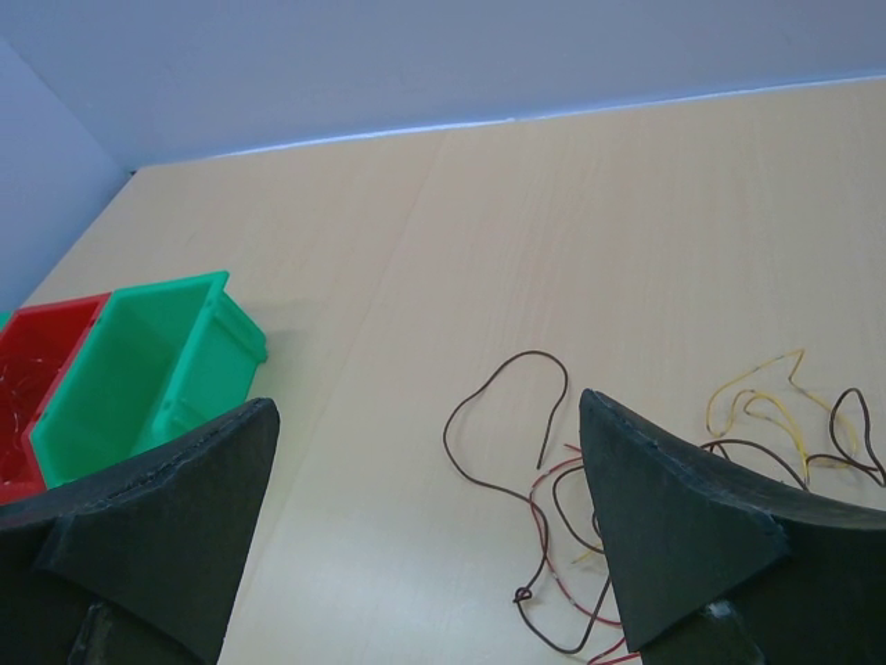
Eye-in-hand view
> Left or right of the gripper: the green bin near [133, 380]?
left
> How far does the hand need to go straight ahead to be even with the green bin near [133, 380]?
around 191 millimetres
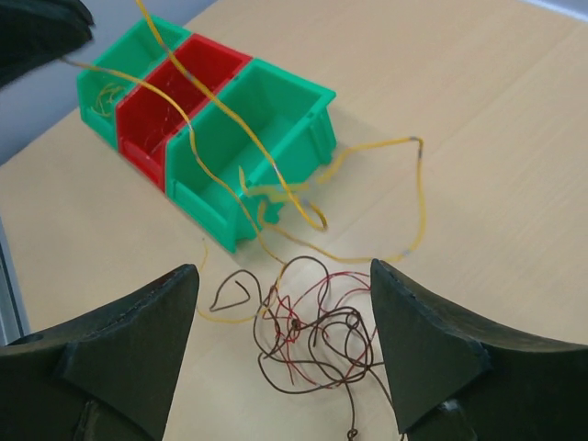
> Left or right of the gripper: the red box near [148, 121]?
left
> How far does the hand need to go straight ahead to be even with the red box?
around 309 millimetres
